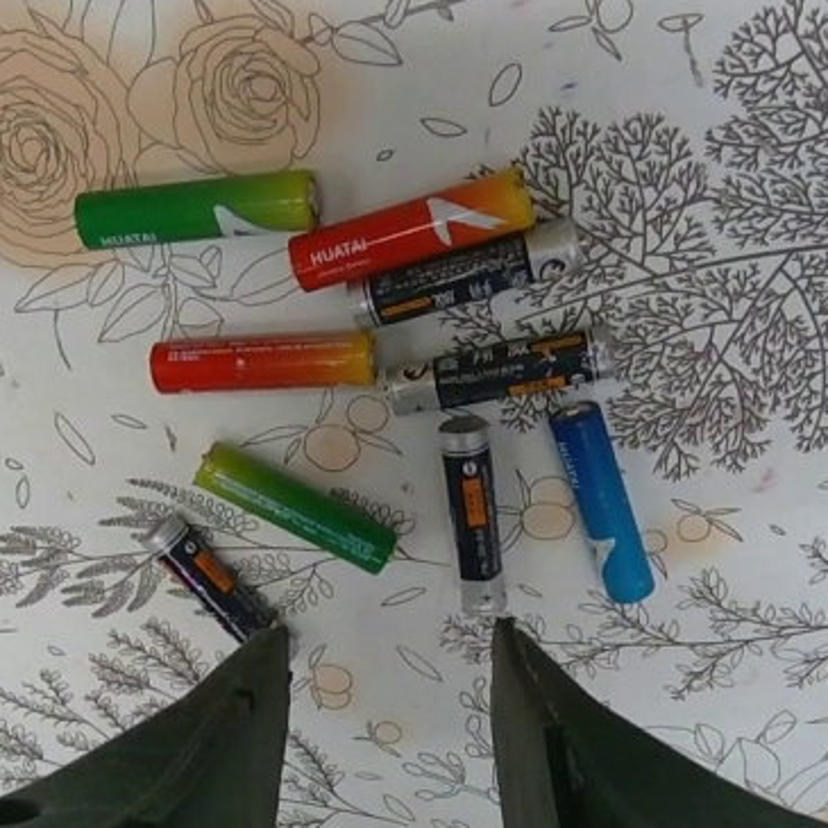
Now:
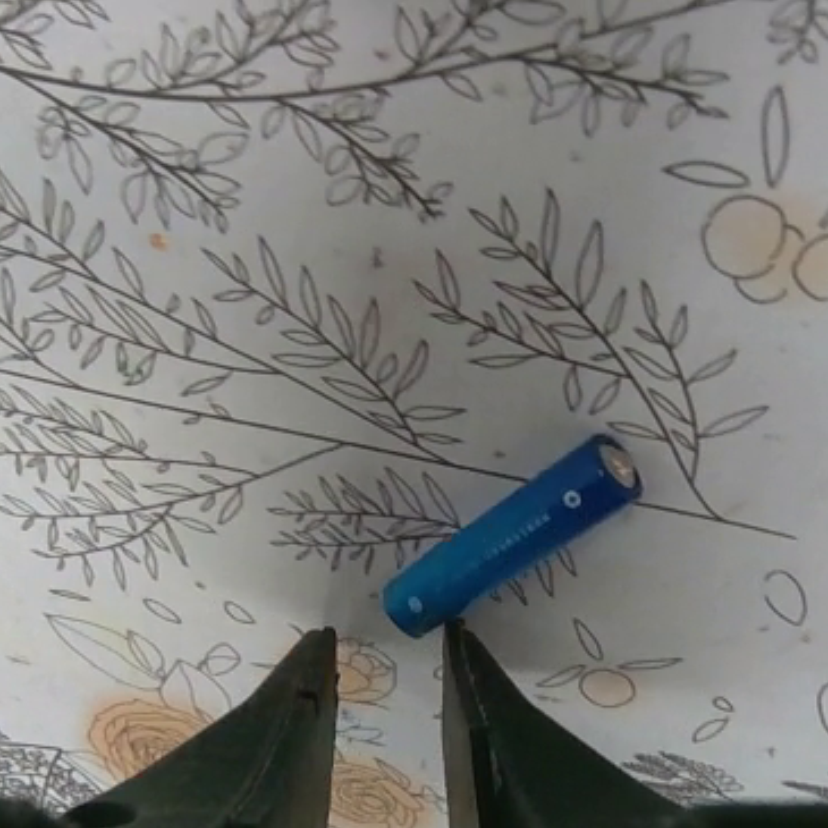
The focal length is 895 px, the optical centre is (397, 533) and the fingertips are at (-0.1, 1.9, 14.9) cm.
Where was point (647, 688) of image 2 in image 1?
out of view
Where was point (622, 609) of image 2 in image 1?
out of view
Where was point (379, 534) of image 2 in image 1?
out of view
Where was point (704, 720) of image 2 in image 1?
[14, 484]
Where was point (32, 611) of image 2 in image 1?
out of view
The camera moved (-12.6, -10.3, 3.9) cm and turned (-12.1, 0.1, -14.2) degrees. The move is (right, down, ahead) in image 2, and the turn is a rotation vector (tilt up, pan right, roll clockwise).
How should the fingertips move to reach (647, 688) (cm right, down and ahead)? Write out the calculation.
Match in image 1: out of view, so can't triangulate
Depth by eye ≈ 14.6 cm
Right of the camera = (x - centre x) × depth / focal length = (647 - 397) × 14.6 / 895 = 4.1 cm
Down from the camera = (y - centre y) × depth / focal length = (688 - 533) × 14.6 / 895 = 2.5 cm
Offset = (right, down, depth) - fingertips = (4.1, 2.5, 14.6) - (-0.1, 1.9, 14.9) = (4.2, 0.6, -0.3) cm
If I closed now, would that point be between the fingertips? maybe
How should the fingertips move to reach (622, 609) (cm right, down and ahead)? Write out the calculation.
Match in image 1: out of view, so can't triangulate
Depth by eye ≈ 13.7 cm
Right of the camera = (x - centre x) × depth / focal length = (622 - 397) × 13.7 / 895 = 3.4 cm
Down from the camera = (y - centre y) × depth / focal length = (609 - 533) × 13.7 / 895 = 1.2 cm
Offset = (right, down, depth) - fingertips = (3.4, 1.2, 13.7) - (-0.1, 1.9, 14.9) = (3.5, -0.7, -1.2) cm
If I closed now, would that point be between the fingertips? maybe
